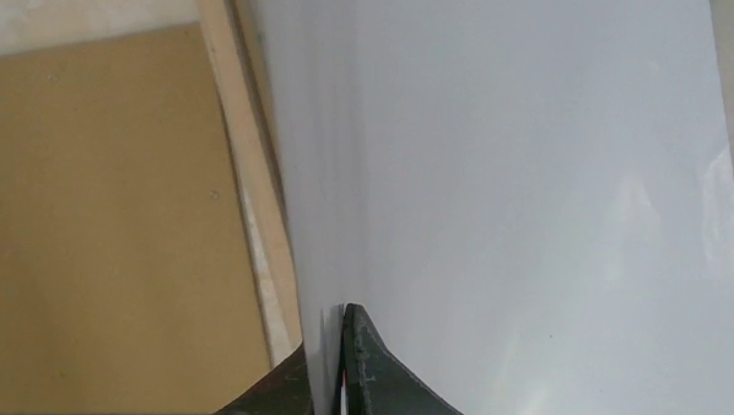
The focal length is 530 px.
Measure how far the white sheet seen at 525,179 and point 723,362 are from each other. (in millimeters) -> ~142 mm
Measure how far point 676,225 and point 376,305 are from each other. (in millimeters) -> ~158 mm
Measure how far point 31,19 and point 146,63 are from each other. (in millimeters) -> ~72 mm
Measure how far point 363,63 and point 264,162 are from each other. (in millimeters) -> ~74 mm
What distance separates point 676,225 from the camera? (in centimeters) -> ~26.1 cm
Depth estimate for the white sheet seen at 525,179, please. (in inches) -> ~10.6 in
